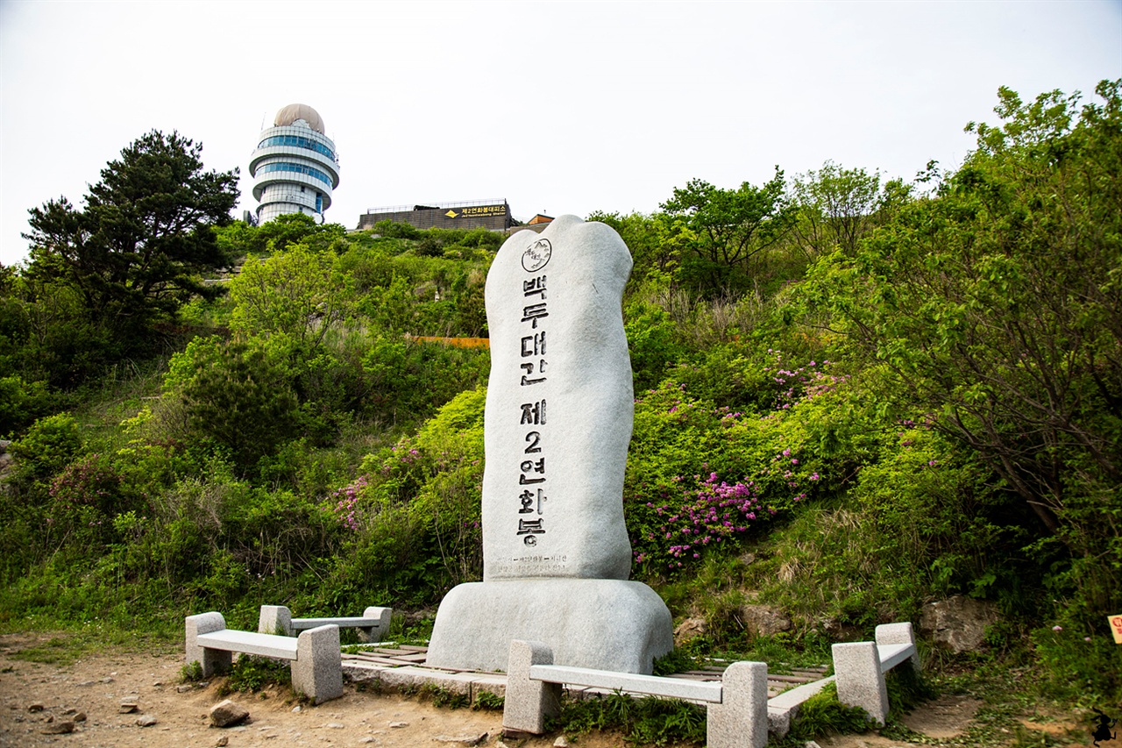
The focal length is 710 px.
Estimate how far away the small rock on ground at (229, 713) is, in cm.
417.6
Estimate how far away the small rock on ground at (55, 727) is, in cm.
399.4
